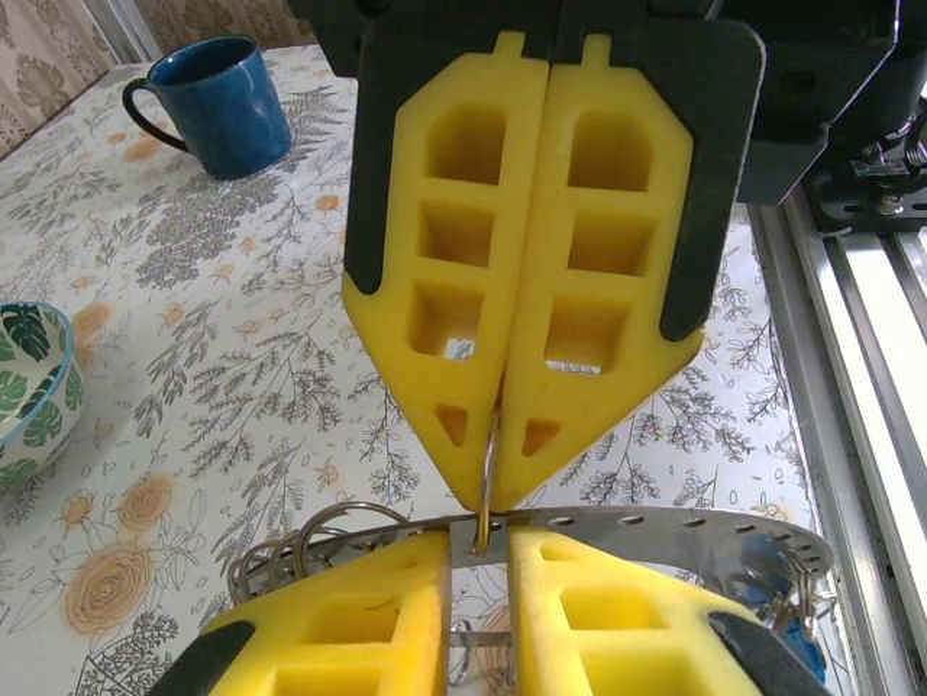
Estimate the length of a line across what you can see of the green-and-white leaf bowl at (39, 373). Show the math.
Physical size ≈ 9.3 cm
Edge pixels: (42, 303), (42, 469)
Size in pixels = 469 - 303 = 166 px
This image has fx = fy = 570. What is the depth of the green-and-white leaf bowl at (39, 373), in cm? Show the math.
Distance = focal length · physical size / size in pixels = 570 · 9.3 / 166 = 31.9 cm
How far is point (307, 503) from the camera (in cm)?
27.2
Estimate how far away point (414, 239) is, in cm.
7.9
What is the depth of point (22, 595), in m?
0.264
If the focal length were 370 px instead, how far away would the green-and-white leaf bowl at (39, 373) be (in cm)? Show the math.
Distance = focal length · physical size / size in pixels = 370 · 9.3 / 166 = 20.7 cm
